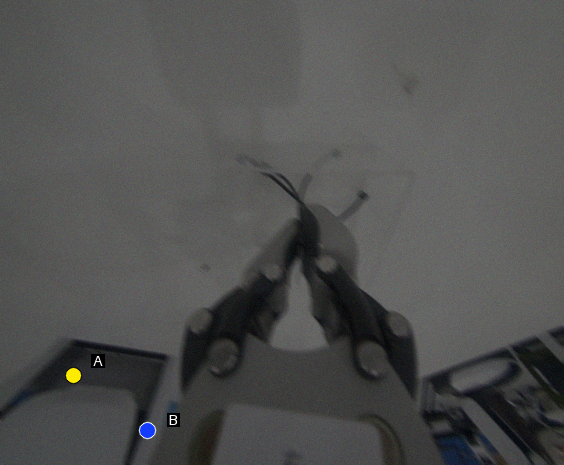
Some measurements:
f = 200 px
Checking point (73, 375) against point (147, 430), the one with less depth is point (147, 430).
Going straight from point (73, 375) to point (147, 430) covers 12 inches.
